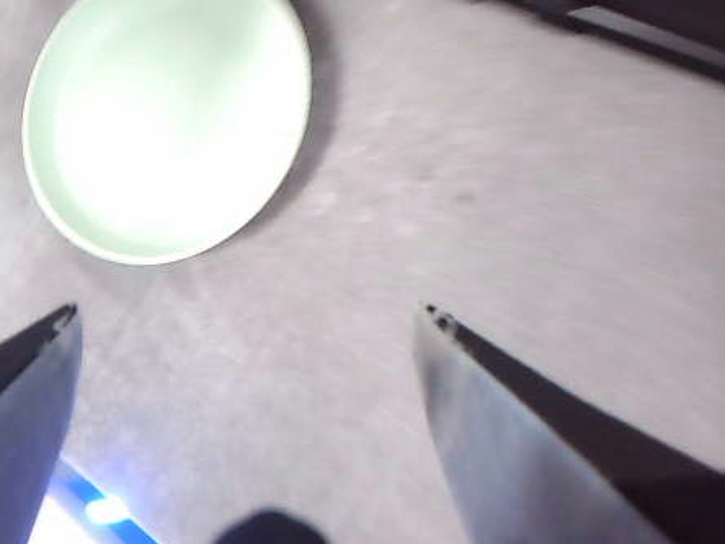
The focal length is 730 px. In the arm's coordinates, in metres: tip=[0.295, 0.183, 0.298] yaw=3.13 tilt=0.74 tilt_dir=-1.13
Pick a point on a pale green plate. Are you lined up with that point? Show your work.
Pale green plate: at (167, 110)
Where the gripper would land if lowered vertically: (463, 383)
Offset right in the image ~ -0.176 m
Offset up in the image ~ 0.171 m
Image right, in the arm's axes = (cos(yaw), sin(yaw)) = (cos(3.13), sin(3.13)) = (-1.000, 0.012)
Image up, in the arm's axes = (-sin(yaw), cos(yaw)) = (-0.012, -1.000)
Move = offset right * image right + offset up * image up = -0.176 * (-1.000, 0.012) + 0.171 * (-0.012, -1.000) = (0.174, -0.173) m
New position = tip + move = (0.295, 0.183) + (0.174, -0.173) = (0.469, 0.010) m
Length of the move = sqrt(0.174**2 + (-0.173)**2) = 0.245 m
Lined up (within 0.02 m)? 0.245 >= 0.02, so no
